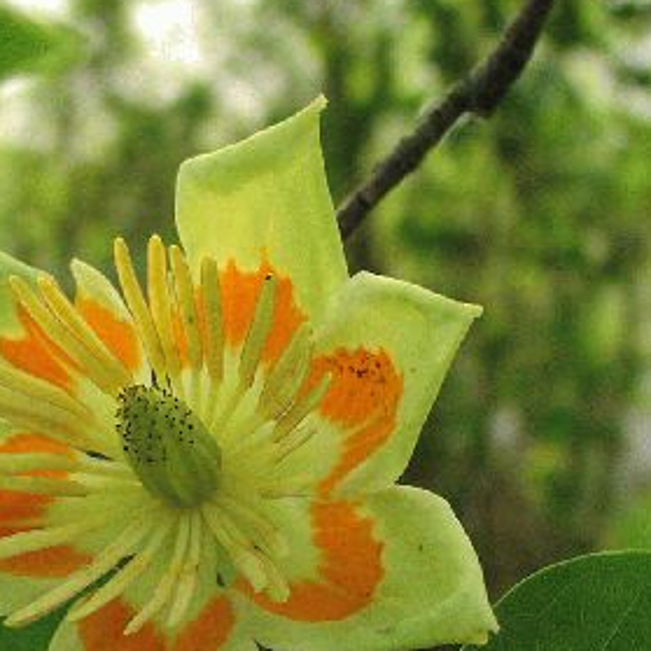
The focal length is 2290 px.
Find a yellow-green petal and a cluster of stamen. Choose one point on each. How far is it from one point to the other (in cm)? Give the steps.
Yellow-green petal: pixel (376, 582), depth ≈ 24.7 cm
Cluster of stamen: pixel (152, 442), depth ≈ 26.4 cm
Gap across the image ≈ 2.9 cm
Depth gap = 26.4 - 24.7 = 1.7 cm
Distance = √(gap across the image² + depth gap²) = √(2.9² + 1.7²) = 3.4 cm
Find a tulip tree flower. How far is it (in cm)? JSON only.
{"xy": [180, 458], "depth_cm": 26.2}
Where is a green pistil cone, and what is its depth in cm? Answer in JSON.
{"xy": [169, 446], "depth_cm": 26.2}
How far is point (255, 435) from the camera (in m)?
0.27
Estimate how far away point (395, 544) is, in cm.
24.8
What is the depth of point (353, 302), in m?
0.25
